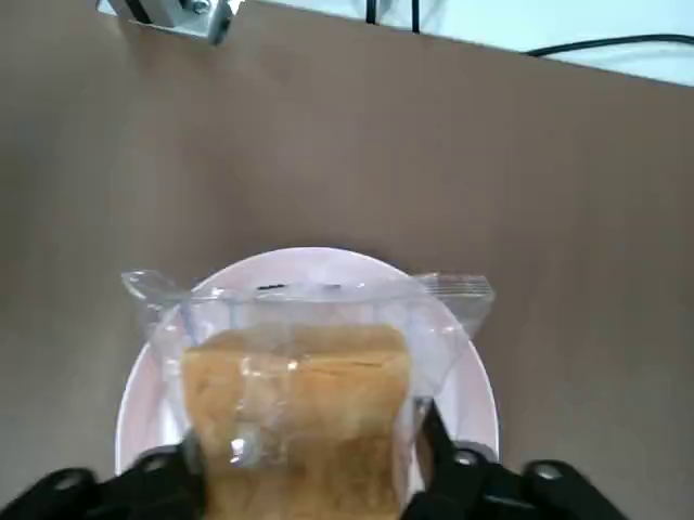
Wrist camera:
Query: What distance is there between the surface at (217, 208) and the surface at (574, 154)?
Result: 21.6 centimetres
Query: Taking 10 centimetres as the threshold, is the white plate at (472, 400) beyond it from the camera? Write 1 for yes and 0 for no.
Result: 1
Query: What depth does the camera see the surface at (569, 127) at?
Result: 25.7 centimetres
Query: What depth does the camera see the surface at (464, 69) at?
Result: 26.3 centimetres
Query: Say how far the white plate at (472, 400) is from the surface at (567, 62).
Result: 22.0 centimetres
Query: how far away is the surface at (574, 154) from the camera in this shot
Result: 25.3 centimetres
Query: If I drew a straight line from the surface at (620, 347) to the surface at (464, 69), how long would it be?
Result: 18.9 centimetres
